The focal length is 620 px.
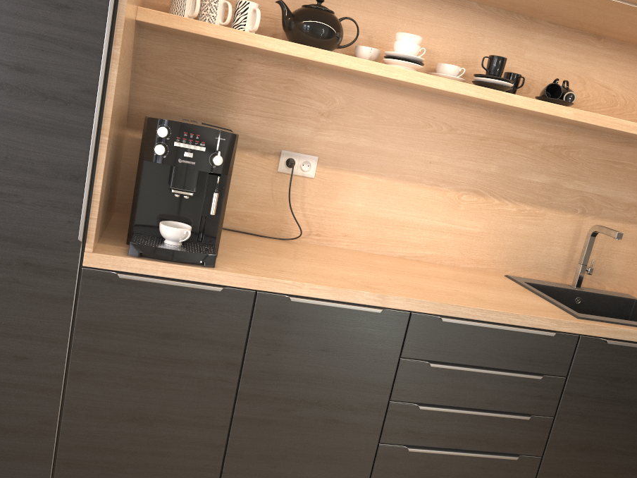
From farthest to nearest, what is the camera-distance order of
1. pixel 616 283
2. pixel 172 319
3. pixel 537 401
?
pixel 616 283
pixel 537 401
pixel 172 319

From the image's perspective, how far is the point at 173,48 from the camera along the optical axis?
7.24 feet

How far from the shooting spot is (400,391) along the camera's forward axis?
204 centimetres

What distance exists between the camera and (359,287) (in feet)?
6.46

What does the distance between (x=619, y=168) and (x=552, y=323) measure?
969mm

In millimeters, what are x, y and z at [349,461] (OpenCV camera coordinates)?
(101, 733, 2060)

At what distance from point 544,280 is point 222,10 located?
1.71 meters

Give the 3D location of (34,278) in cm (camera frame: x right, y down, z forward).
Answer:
(-79, 11, 171)

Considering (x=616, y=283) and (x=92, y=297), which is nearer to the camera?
(x=92, y=297)

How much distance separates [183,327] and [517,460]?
4.16ft

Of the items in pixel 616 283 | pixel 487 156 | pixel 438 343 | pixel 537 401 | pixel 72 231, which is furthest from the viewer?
pixel 616 283

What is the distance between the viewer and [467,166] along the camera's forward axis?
8.35 ft

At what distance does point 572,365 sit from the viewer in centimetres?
216

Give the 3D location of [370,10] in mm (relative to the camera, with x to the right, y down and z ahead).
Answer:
(194, -844, 2321)

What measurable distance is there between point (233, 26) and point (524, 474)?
1852 millimetres

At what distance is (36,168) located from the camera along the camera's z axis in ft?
5.41

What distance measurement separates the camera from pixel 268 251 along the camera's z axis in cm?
219

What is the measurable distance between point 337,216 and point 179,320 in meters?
0.87

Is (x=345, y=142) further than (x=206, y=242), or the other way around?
(x=345, y=142)

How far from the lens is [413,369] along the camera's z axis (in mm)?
2032

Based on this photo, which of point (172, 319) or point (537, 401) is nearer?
point (172, 319)

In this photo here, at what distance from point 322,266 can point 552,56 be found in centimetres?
128

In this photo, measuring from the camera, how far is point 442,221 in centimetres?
258
